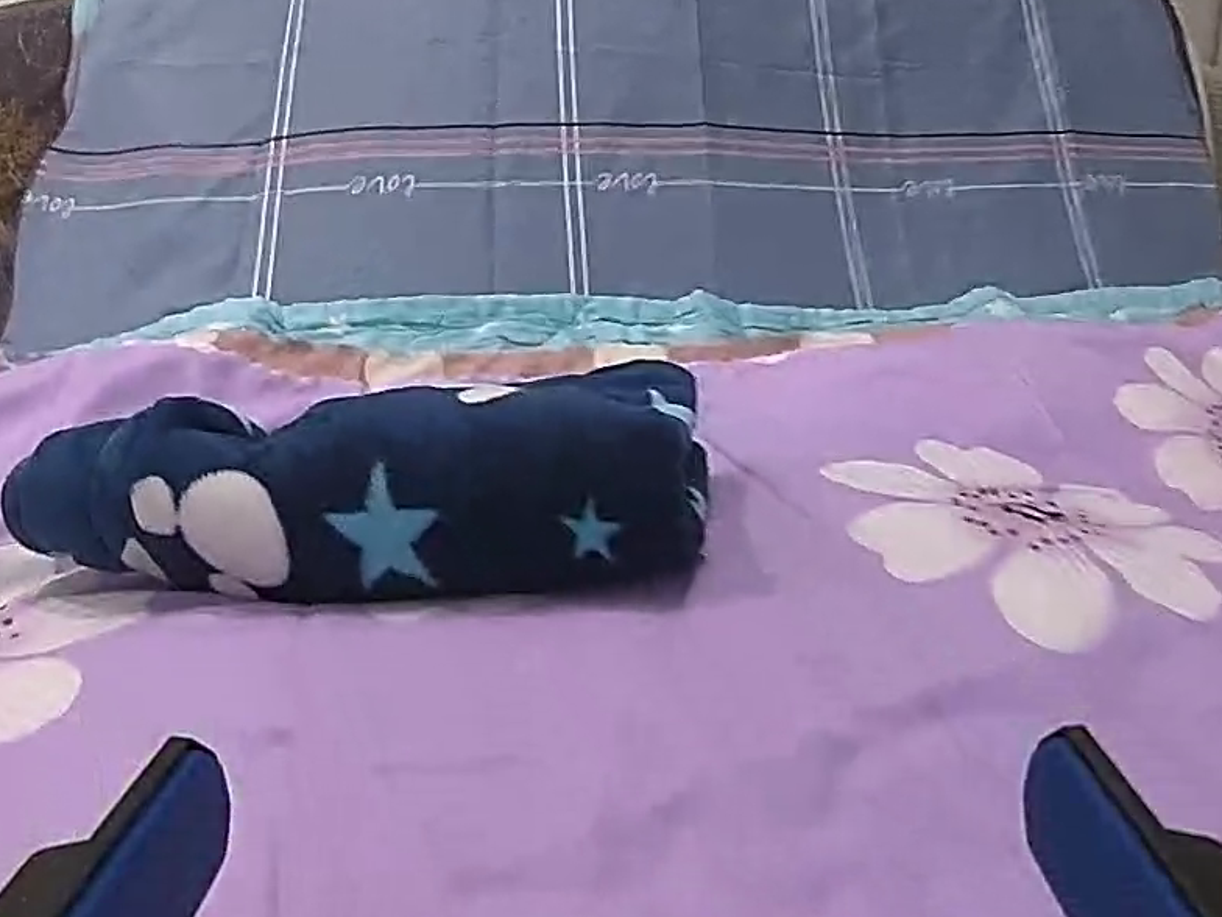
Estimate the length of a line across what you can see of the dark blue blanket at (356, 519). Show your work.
Physical span: about 9.7 cm
Opposite edges: (347, 398), (363, 599)
Span in the image = sqrt((363 - 347)^2 + (599 - 398)^2) = 202 px
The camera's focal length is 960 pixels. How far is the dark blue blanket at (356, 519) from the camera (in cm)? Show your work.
Depth = focal length * physical span / span in the image = 960 * 9.7 / 202 = 46.1 cm
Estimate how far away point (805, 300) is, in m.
0.993
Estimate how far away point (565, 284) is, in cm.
93.1
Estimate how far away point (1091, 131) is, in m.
1.089
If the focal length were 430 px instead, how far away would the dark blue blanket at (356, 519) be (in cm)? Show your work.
Depth = focal length * physical span / span in the image = 430 * 9.7 / 202 = 20.6 cm
